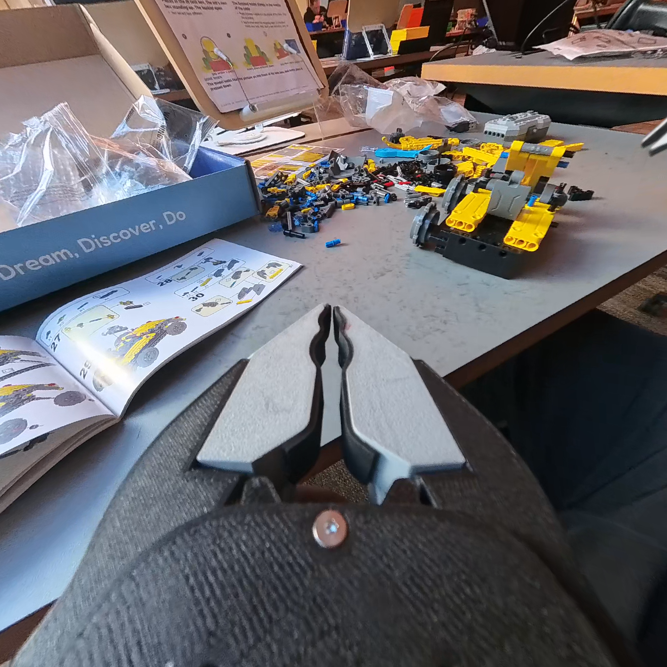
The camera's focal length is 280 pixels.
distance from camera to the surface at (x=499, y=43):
730 millimeters
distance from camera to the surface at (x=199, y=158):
385 millimeters
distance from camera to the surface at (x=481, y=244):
225 millimeters
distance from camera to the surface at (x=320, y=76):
600 millimeters
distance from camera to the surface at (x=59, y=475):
147 millimeters
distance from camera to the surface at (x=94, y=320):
211 millimeters
